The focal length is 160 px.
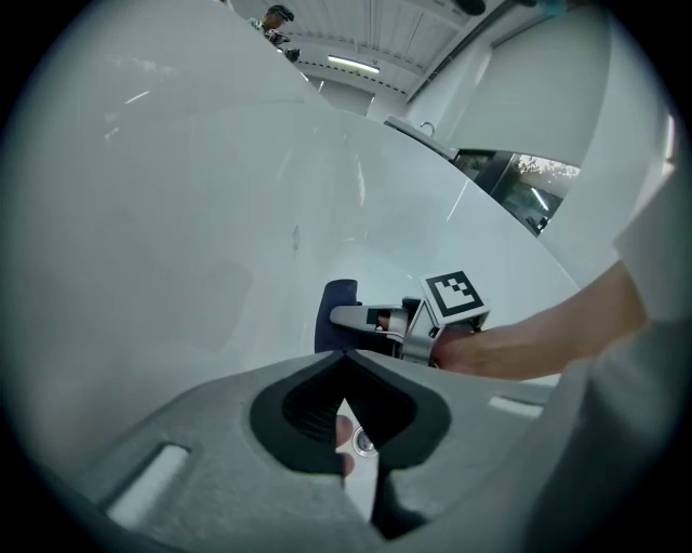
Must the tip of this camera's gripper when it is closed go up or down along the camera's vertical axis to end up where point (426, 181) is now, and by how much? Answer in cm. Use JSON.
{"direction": "up", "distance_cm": 49.0}

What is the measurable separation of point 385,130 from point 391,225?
0.476 metres

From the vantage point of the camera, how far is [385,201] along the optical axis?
705 mm

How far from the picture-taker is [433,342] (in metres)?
0.138

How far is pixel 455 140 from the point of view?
109.7 centimetres

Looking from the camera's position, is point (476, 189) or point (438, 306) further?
point (476, 189)

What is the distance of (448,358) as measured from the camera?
0.459ft

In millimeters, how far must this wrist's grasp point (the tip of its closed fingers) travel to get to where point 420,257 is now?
665

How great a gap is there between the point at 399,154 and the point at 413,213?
0.300 meters

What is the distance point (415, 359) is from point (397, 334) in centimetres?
3.4

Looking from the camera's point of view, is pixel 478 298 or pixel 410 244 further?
pixel 410 244

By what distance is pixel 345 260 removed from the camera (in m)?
0.639

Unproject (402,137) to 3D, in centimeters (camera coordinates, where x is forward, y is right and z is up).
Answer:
(64.9, 28.2, 68.2)

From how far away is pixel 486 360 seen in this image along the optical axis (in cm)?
12.2

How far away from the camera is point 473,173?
124.1 centimetres

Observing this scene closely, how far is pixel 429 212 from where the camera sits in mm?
668

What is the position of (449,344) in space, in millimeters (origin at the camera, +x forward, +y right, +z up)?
(144, 106, -72)

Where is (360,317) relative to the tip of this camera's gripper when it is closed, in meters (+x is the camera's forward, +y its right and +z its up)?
(0.087, 0.010, 0.000)

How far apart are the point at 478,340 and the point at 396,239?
63.9cm

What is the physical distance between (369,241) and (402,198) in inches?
10.20

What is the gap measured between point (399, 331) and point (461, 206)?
0.688 metres

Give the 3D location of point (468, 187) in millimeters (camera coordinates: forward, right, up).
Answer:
(576, 547, 387)

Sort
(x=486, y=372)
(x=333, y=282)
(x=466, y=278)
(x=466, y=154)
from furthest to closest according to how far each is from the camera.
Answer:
(x=466, y=154) > (x=333, y=282) > (x=466, y=278) > (x=486, y=372)

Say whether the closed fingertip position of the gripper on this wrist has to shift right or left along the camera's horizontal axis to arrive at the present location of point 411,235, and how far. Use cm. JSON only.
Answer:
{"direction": "right", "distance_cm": 28.8}

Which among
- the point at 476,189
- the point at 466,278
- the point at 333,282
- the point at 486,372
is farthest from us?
the point at 476,189

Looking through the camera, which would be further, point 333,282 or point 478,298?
point 333,282

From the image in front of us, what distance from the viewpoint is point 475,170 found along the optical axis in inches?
49.73
